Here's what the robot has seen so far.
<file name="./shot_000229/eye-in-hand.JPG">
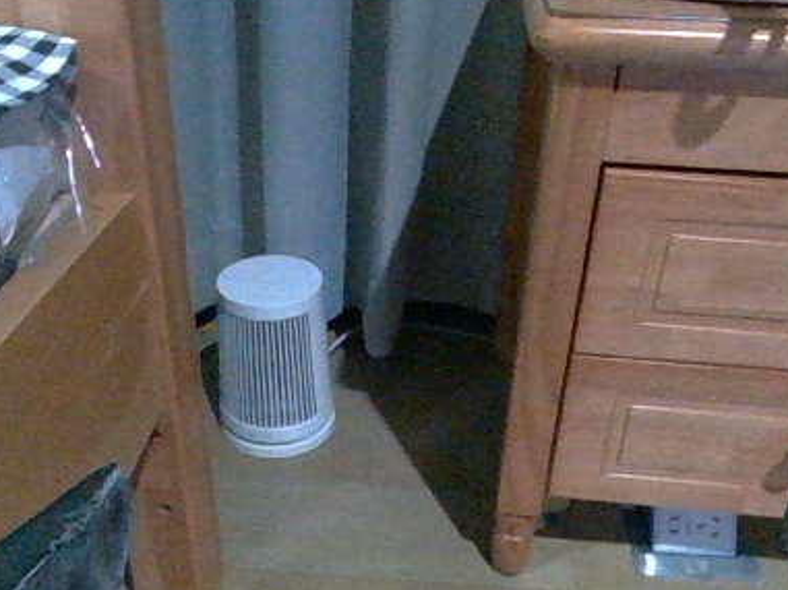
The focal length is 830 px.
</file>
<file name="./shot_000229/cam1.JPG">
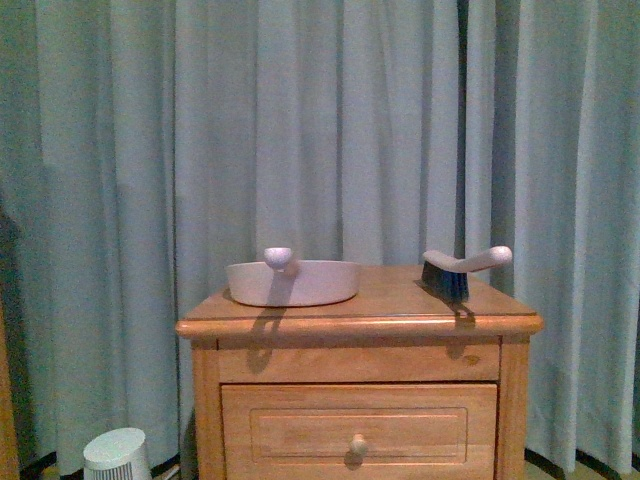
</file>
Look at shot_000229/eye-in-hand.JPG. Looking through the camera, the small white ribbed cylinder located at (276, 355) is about 33.8 inches away.
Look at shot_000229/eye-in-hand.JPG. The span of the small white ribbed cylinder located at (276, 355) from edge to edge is 4.6 inches.
